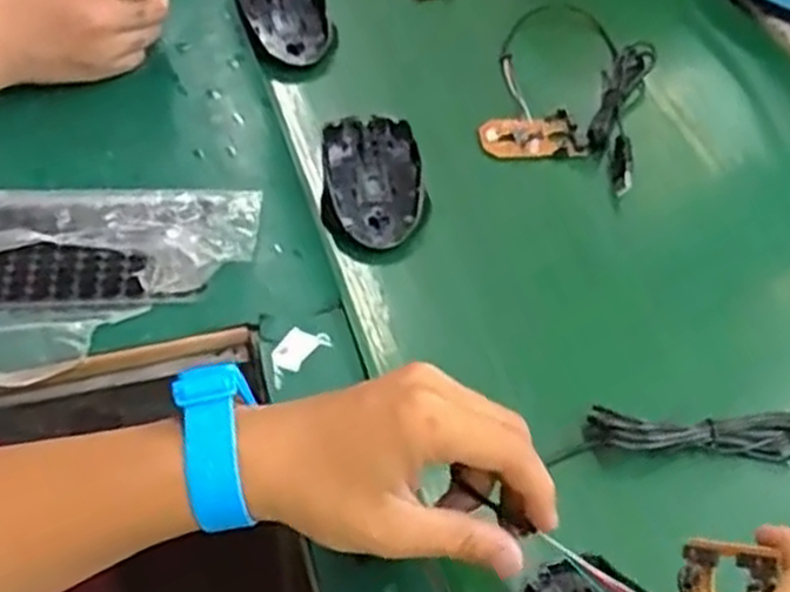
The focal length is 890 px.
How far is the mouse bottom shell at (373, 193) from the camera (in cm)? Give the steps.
Edges: (372, 115), (373, 253)
True size ≈ 8.7 cm
Size in the image = √((373 − 372)² + (253 − 115)²) = 138 px
Depth = focal length × true size / size in the image = 890 × 8.7 / 138 = 56.1 cm
